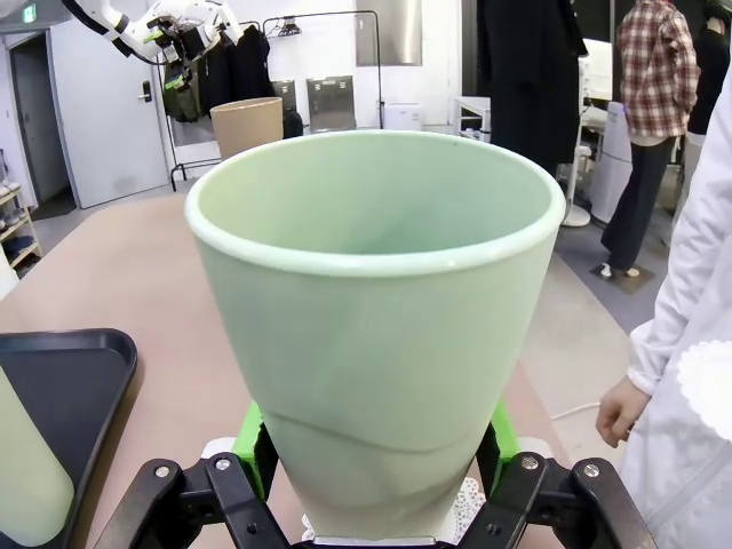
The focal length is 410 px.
Q1. Looking at this photo, is the point at (484, 381) farther from the camera than the lacy white coaster located at (469, 501)? Return JSON.
A1. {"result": false}

Q2. For this image, determine the depth of the point at (64, 54). Measure in cm. No need to be exact. Return JSON.
A2. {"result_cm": 275}

Q3. Farther one, the point at (261, 191) or the point at (667, 240)? Return JSON.
A3. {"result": "point at (667, 240)"}

Q4. Is the point at (136, 169) or is the point at (488, 375) the farther one from the camera? Return JSON.
A4. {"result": "point at (136, 169)"}

Q5. Give the depth of the point at (23, 310) relative to the camera. Measure in cm. No need to be exact. Return JSON.
A5. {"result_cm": 38}

Q6. Please estimate how far the lacy white coaster located at (469, 501) lies from the point at (667, 240). Measure in cm. No need to be exact. Return JSON.
A6. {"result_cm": 294}

